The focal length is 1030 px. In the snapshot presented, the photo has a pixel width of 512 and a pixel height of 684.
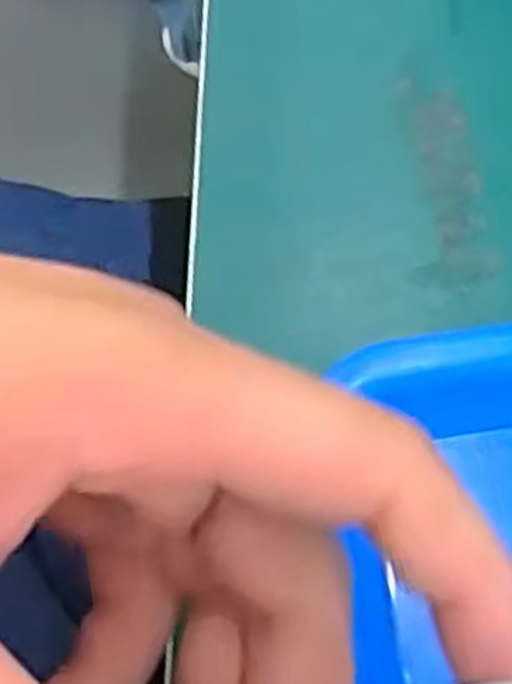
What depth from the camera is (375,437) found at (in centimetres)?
16.0

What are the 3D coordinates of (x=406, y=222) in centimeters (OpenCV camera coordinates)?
(4.2, -3.3, 28.2)

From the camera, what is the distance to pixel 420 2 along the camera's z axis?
292mm

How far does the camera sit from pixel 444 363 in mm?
246

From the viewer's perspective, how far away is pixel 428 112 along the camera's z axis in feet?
0.949

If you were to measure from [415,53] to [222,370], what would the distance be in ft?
0.547

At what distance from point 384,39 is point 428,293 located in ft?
0.255

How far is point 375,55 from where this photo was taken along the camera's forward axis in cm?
29.1

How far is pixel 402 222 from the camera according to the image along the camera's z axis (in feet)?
0.925

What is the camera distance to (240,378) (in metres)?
0.159

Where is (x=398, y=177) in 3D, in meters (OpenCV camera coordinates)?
(0.040, -0.046, 0.286)

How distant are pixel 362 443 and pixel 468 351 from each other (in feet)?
0.311

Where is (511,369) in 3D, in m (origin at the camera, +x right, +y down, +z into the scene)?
(0.062, 0.006, 0.247)

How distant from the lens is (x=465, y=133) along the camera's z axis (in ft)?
0.942

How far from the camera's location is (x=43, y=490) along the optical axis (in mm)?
154
